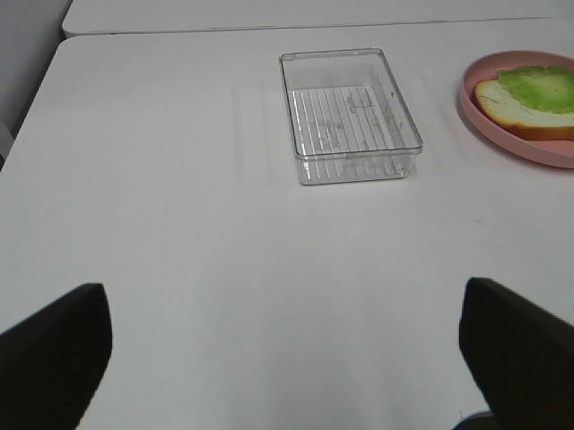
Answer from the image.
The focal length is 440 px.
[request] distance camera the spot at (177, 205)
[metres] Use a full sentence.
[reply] From where the picture was taken, the spot at (177, 205) is about 0.459 metres away.
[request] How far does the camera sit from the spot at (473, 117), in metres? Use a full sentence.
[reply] The distance from the camera to the spot at (473, 117) is 0.527 metres.
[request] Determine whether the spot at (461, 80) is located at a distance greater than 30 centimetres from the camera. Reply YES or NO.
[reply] YES.
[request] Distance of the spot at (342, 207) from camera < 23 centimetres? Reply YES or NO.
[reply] NO.
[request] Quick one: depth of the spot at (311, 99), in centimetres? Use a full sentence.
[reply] In this image, the depth of the spot at (311, 99) is roughly 58.0 centimetres.
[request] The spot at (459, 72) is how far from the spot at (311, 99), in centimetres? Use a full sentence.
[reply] distance from the spot at (311, 99) to the spot at (459, 72) is roughly 21.4 centimetres
